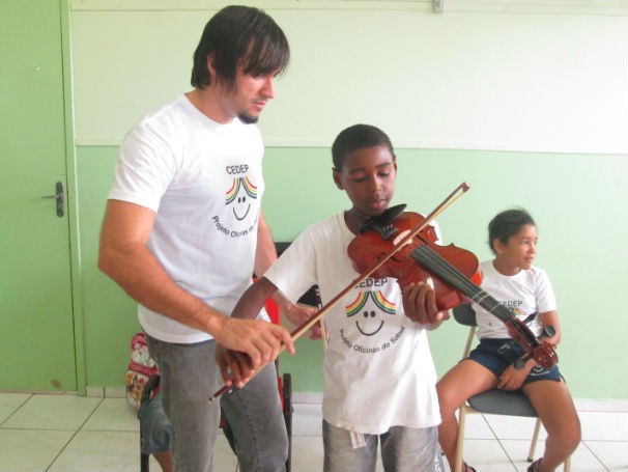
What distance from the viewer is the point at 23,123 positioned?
8.59 ft

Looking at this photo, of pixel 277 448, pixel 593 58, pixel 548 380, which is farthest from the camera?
pixel 593 58

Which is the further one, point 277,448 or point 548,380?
point 548,380

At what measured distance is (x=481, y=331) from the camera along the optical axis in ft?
7.02

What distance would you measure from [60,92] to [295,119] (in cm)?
118

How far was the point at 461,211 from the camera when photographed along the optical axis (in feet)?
8.50

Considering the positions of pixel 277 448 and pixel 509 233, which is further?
pixel 509 233

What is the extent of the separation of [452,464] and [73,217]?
83.4 inches

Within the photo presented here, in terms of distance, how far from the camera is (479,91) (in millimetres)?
2512

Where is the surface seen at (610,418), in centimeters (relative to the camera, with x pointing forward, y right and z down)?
(262, 149, 92)

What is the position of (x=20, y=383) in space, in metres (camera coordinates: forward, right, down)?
(2.80, -1.58, 0.79)

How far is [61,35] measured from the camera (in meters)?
2.54

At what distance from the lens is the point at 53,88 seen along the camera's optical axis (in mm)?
2588

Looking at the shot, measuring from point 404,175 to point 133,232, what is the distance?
1779 millimetres

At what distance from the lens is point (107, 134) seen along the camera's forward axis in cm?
260

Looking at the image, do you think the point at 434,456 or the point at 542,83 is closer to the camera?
the point at 434,456

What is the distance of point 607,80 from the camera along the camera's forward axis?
2.50m

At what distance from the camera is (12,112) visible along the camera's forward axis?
2.62 metres

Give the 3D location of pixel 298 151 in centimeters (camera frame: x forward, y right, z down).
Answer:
(257, -7, -42)

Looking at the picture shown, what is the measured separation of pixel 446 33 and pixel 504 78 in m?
0.35

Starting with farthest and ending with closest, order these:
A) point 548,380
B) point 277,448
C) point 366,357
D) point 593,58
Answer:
point 593,58 → point 548,380 → point 277,448 → point 366,357

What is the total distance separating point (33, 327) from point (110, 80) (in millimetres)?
1355

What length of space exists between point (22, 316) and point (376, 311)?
7.48 ft
